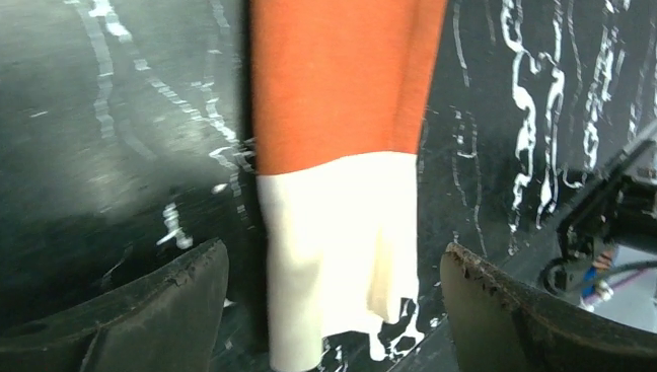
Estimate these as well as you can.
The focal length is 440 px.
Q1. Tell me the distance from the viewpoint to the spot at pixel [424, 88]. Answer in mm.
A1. around 185mm

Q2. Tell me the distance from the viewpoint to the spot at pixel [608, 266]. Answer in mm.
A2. around 433mm

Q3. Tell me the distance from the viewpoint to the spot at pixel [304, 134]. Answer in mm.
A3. around 148mm

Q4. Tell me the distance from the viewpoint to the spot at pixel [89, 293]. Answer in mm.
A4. around 128mm

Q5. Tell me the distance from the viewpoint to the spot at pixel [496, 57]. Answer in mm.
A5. around 237mm

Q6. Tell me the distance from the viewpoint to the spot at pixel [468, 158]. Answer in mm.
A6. around 239mm

